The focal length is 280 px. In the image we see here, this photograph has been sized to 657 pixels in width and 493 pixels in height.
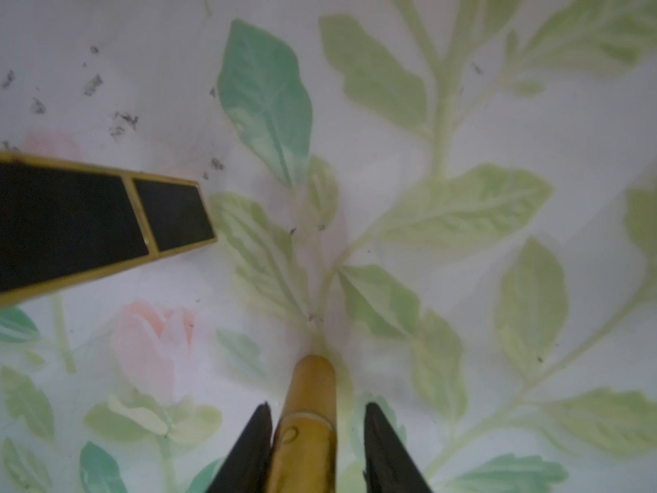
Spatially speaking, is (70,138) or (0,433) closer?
(70,138)

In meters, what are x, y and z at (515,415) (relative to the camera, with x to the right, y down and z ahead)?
(0.076, 0.065, 0.114)

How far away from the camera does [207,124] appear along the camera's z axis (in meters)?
0.101

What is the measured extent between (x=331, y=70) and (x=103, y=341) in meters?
0.140

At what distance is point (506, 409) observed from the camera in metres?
0.113

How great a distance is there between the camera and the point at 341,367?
0.113m

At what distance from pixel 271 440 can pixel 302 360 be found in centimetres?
3.2

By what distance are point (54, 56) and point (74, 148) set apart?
0.099 feet

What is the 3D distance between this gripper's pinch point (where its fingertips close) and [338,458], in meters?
0.043

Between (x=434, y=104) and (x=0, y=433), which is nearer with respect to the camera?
(x=434, y=104)

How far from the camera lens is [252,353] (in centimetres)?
11.4

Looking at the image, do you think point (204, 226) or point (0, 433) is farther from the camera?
point (0, 433)

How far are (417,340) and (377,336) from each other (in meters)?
0.016

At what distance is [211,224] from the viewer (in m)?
0.106

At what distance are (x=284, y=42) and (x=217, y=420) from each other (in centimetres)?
14.4

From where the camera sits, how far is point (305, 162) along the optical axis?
102 millimetres

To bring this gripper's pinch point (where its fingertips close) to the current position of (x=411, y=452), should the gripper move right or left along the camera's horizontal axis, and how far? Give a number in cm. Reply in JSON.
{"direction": "right", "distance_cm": 3.9}

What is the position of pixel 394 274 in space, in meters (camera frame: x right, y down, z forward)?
(0.025, 0.010, 0.107)

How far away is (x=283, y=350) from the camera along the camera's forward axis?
11.3 centimetres

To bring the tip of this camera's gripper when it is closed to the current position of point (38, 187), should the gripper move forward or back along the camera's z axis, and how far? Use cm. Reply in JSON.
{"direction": "back", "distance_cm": 4.6}

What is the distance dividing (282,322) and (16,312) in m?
0.120

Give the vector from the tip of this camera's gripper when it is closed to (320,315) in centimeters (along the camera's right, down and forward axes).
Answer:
(0.0, -2.8, 1.7)

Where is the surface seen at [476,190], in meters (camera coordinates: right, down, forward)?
(0.053, -0.018, 0.102)

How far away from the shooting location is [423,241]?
0.105 meters

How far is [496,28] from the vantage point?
94 millimetres
